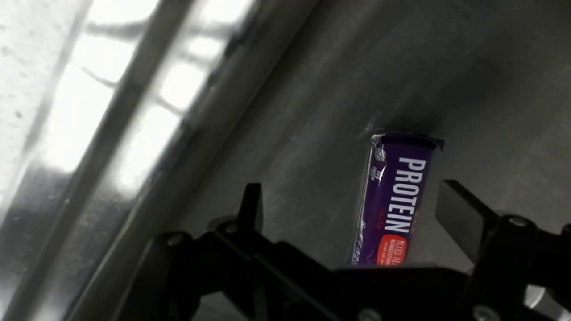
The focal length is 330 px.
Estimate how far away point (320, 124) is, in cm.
23.0
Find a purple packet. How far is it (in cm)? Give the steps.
Position in the image: (401, 150)
Endpoints: (363, 195), (420, 205)
Apparent size = √((420 - 363)² + (205 - 195)²) = 58 px
Physical size ≈ 3.9 cm
Depth = focal length · physical size / apparent size = 330 · 3.9 / 58 = 22.2 cm
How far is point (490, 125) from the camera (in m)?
0.221
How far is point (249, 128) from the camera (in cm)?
23.1
